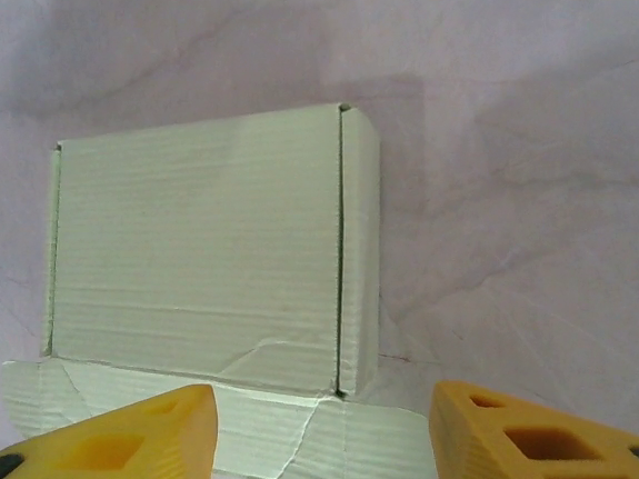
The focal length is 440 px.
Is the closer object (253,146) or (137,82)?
(253,146)

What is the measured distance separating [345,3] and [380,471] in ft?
0.64

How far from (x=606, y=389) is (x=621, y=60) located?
12.0 cm

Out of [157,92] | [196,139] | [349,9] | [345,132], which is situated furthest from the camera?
[157,92]

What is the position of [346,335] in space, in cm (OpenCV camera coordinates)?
(0.9, 3.3, 14.9)

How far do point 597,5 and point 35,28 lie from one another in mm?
310

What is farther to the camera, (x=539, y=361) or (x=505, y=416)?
(x=539, y=361)

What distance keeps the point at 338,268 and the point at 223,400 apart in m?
0.07

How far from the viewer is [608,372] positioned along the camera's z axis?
15.6 cm

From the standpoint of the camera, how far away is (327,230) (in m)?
0.15

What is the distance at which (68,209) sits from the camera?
19.9 cm

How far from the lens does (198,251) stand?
172mm

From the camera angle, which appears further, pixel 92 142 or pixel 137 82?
pixel 137 82

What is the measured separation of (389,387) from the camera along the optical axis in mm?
182

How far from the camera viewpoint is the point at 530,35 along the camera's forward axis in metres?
0.17

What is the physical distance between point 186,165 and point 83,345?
9.2cm

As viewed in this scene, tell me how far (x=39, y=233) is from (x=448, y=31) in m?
0.25

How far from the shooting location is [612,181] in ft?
0.52

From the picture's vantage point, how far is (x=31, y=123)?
270 millimetres

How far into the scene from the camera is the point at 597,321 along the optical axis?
6.23 inches

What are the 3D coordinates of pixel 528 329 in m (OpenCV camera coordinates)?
(0.080, 0.034, 0.166)

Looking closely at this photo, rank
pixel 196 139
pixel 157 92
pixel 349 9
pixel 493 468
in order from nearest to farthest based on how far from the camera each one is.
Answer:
1. pixel 493 468
2. pixel 196 139
3. pixel 349 9
4. pixel 157 92

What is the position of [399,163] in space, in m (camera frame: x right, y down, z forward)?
(0.034, -0.032, 0.188)
